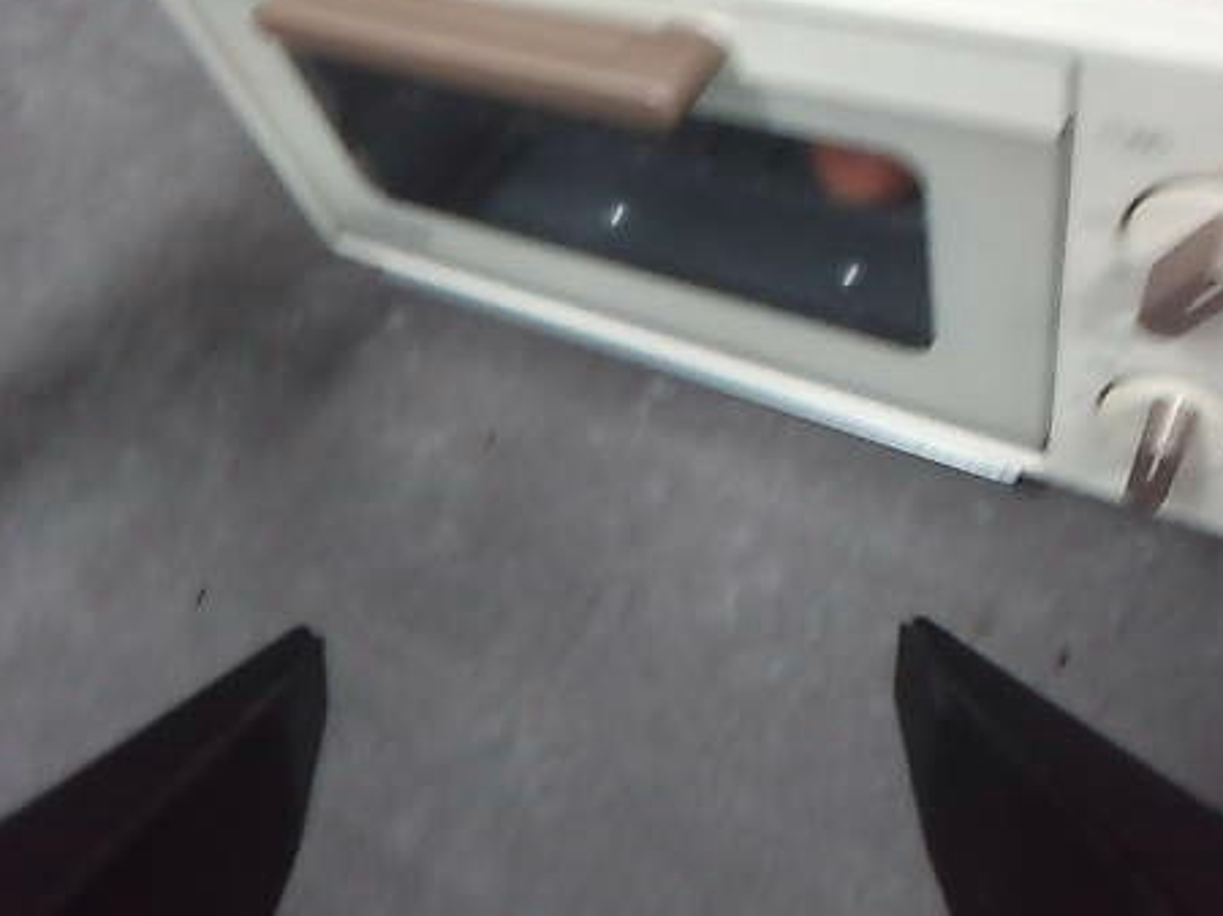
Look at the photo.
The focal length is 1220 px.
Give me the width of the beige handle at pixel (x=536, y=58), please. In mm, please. 23 millimeters
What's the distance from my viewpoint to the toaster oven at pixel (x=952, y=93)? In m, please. 0.271 meters
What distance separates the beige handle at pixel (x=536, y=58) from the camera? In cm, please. 29.8 centimeters
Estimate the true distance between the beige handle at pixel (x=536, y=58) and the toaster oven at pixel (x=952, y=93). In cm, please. 9.8 centimeters
